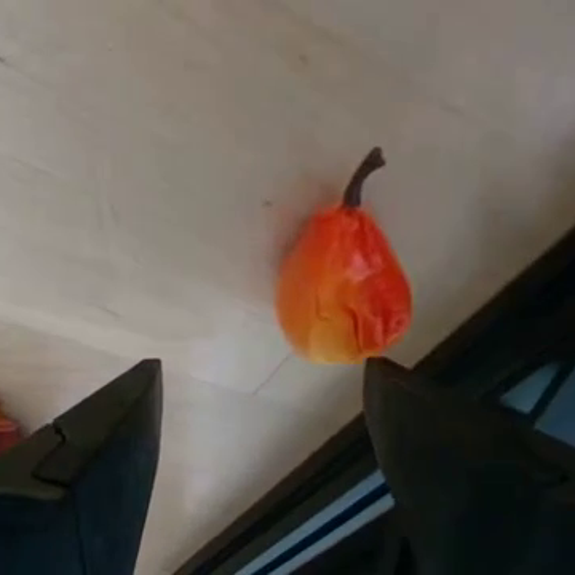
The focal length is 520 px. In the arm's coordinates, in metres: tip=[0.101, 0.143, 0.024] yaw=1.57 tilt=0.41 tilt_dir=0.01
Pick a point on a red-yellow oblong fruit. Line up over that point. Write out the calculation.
Red-yellow oblong fruit: pixel (342, 286)
Spot straight below the gripper: (254, 291)
Gap right in the picture ≈ 0.016 m
Gap up in the picture ≈ 0.017 m
Picture right, in the arm's axes = (cos(yaw), sin(yaw)) = (cos(1.57), sin(1.57)) = (0.001, 1.000)
Picture up, in the arm's axes = (-sin(yaw), cos(yaw)) = (-1.000, 0.001)
Move = gap right × picture right + gap up × picture up = 0.016 × (0.001, 1.000) + 0.017 × (-1.000, 0.001) = (-0.017, 0.016) m
Goal = tip + move = (0.101, 0.143) + (-0.017, 0.016) = (0.084, 0.159) m
Length of the move = √((-0.017)² + 0.016²) = 0.023 m
Lined up before the move (within 0.02 m)? 0.023 ≥ 0.02, so no
